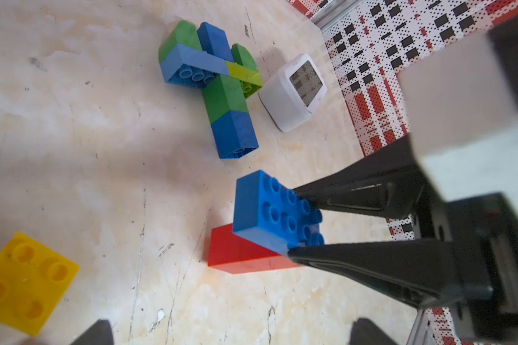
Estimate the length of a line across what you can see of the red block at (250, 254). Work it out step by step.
Real span ≈ 7.1 cm
Opposite edges: (210, 242), (294, 267)
Apparent span = √((294 − 210)² + (267 − 242)²) = 88 px
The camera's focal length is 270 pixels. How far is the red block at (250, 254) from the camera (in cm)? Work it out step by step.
Distance from the camera = focal length × real span / apparent span = 270 × 7.1 / 88 = 21.8 cm
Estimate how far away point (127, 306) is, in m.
0.180
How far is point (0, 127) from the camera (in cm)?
15.9
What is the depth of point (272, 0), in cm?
53.6
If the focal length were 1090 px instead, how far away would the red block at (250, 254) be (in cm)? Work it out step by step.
Distance from the camera = focal length × real span / apparent span = 1090 × 7.1 / 88 = 87.9 cm
